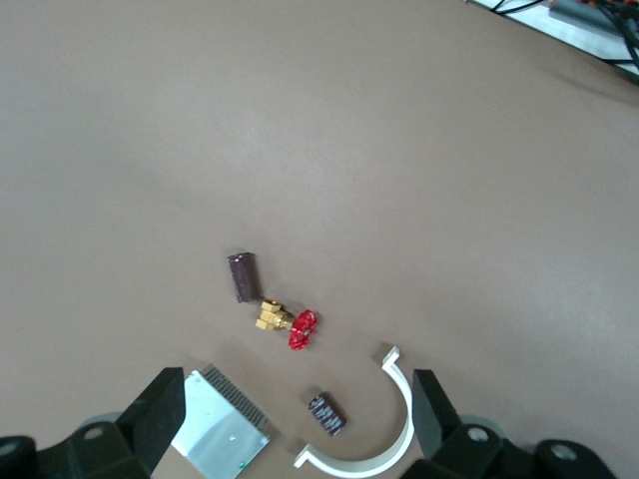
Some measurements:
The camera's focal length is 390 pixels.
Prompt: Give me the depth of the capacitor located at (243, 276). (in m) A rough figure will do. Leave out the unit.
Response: 0.49

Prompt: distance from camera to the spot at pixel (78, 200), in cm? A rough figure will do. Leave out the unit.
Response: 54

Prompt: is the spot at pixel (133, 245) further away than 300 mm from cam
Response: Yes

